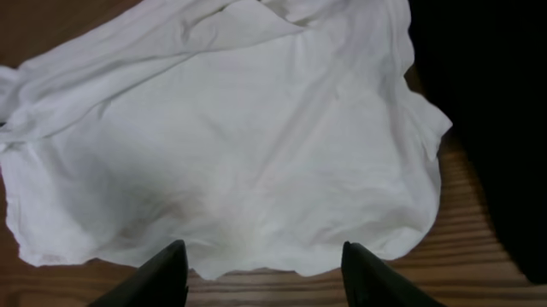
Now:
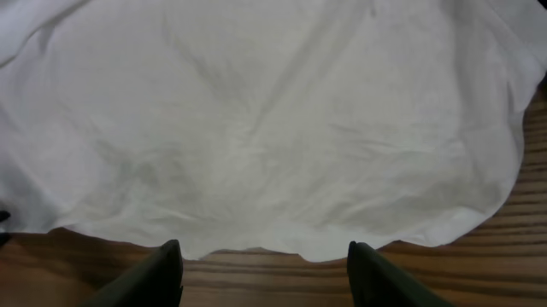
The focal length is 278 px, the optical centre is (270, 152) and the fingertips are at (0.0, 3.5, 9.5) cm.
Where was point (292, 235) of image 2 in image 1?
[288, 255]
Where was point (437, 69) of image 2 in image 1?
[379, 133]
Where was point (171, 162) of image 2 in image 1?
[193, 201]
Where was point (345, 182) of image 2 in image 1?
[325, 212]
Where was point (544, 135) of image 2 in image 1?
[453, 176]
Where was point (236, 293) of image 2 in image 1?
out of view
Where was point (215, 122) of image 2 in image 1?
[228, 170]
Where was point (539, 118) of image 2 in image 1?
[451, 164]
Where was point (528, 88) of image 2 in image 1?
[432, 147]
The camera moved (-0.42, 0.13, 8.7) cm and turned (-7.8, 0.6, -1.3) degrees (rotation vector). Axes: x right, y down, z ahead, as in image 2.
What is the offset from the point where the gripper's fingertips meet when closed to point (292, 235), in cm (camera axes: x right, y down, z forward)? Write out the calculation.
Match in image 1: (288, 255)
Lens distortion: small
With the camera's turn undone = (288, 255) rotated by (7.8, -0.6, 1.3) degrees = (283, 214)
Disparity in y = 214 − 235 = -21 px
Pixels from centre = 214 − 152 = 62 px
Depth = (focal length × move down − pixels from centre × move ahead) / disparity = (278 × 0.13 − 62 × 8.7) / (-21) = (36.14 − 539.4) / (-21) = -503.26 / (-21) = 24.0 cm
Right of the camera = (x − centre x) × depth / focal length = (292 − 270) × 24.0 / 278 = 1.9 cm
Down from the camera = (y − centre y) × depth / focal length = (235 − 152) × 24.0 / 278 = 7.2 cm
From the fingertips = (right, down, depth) − fingertips = (1.9, 7.2, 24.0) − (0.0, 3.5, 9.5) = (1.9, 3.7, 14.5) cm
Would closing now pinch that exact spot? no
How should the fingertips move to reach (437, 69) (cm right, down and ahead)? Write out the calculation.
Match in image 1: (379, 133)
Lens distortion: small
With the camera's turn undone = (379, 133) rotated by (7.8, -0.6, 1.3) degrees = (378, 97)
Disparity in x = 378 − 437 = -59 px
Pixels from centre = 378 − 270 = 108 px
Depth = (focal length × move right − pixels from centre × move ahead) / disparity = (278 × (-0.42) − 108 × 8.7) / (-59) = (-116.76 − 939.6) / (-59) = -1056.36 / (-59) = 17.9 cm
Right of the camera ≈ 10.8 cm
Down from the camera ≈ -5.5 cm
From the fingertips = (right, down, depth) − fingertips = (10.8, -5.5, 17.9) − (0.0, 3.5, 9.5) = (10.8, -9.0, 8.4) cm
Would closing now pinch that exact spot? no
